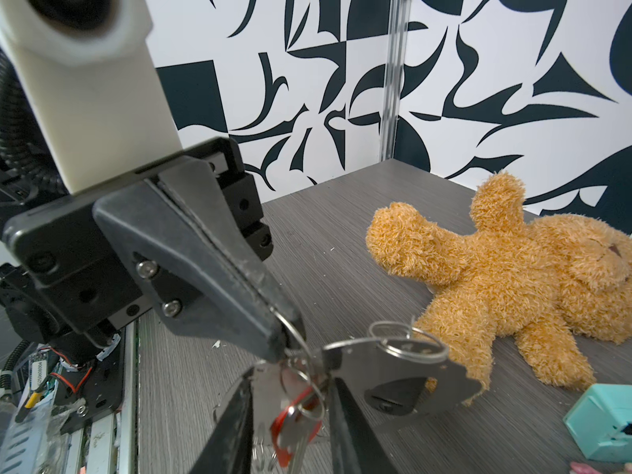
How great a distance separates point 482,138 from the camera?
24.68 inches

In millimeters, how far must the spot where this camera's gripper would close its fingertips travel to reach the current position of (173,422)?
269

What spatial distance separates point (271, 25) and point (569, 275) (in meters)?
0.642

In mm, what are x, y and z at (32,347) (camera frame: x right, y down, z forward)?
(-403, 147, 340)

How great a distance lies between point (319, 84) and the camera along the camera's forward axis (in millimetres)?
674

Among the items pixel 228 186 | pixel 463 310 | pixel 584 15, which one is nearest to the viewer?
pixel 228 186

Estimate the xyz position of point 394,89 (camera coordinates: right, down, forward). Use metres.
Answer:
(0.214, -0.386, 0.766)

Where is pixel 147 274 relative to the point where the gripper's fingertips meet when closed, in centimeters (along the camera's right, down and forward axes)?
(-5.6, -3.8, 0.4)

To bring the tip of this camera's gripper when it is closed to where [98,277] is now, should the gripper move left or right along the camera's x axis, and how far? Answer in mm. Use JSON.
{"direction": "left", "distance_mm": 82}

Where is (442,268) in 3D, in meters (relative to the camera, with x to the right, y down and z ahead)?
(0.136, 0.032, 0.301)

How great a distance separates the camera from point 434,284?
336mm

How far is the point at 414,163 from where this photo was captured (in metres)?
0.806

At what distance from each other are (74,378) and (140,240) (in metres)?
0.360

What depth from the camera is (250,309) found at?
7.2cm

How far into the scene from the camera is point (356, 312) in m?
0.378

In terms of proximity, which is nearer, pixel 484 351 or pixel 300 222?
pixel 484 351

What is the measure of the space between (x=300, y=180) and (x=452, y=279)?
1.746 ft

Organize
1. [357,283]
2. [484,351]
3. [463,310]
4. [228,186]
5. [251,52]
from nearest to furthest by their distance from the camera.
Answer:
[228,186], [484,351], [463,310], [357,283], [251,52]

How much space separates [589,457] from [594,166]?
0.446 metres

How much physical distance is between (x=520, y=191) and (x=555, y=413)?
0.217 meters

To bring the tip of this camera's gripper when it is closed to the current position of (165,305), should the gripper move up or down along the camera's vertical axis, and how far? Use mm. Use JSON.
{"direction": "up", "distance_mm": 24}

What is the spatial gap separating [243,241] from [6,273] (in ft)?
1.009

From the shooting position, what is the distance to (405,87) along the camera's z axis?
0.754 m

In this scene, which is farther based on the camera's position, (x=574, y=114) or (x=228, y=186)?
(x=574, y=114)

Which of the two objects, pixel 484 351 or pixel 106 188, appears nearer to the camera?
pixel 106 188

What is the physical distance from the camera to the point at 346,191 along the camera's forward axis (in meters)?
0.670

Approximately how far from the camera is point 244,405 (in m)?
0.073
